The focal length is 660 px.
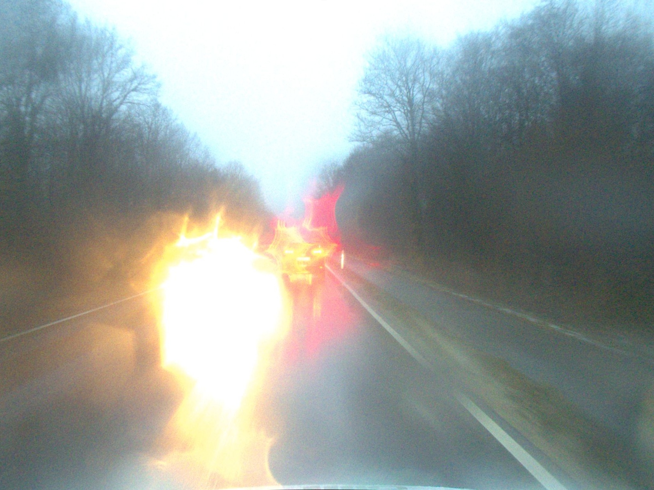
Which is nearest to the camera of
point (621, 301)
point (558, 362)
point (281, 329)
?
point (558, 362)

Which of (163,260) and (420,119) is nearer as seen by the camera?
(420,119)

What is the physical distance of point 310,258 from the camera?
25435 mm

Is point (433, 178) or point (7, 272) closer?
point (7, 272)

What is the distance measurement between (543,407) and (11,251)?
33.6 m

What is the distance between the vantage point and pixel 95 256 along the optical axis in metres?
31.8

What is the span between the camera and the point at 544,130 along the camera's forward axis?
27.3 metres

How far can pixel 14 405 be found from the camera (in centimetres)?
633

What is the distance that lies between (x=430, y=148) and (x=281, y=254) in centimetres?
1483

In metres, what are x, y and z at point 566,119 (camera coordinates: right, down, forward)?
(8.94, -4.47, 24.69)

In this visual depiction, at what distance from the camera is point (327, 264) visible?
2551 cm

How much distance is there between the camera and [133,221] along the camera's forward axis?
131 feet

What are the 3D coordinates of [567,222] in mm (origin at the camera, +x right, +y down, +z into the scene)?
(7743, -694, 21299)

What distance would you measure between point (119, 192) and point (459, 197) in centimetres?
2001

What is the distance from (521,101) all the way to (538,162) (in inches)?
130

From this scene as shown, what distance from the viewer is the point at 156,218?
5449cm

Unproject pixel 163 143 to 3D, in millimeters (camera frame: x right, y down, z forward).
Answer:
(-11071, -6600, 44654)

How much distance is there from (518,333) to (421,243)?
35.9 meters

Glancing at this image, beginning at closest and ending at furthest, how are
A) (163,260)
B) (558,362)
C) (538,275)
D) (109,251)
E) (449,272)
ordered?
1. (558,362)
2. (538,275)
3. (109,251)
4. (449,272)
5. (163,260)

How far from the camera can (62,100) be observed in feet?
80.0

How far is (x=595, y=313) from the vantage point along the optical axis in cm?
1952

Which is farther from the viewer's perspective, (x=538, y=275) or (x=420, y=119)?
(x=420, y=119)

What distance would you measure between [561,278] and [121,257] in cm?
2642
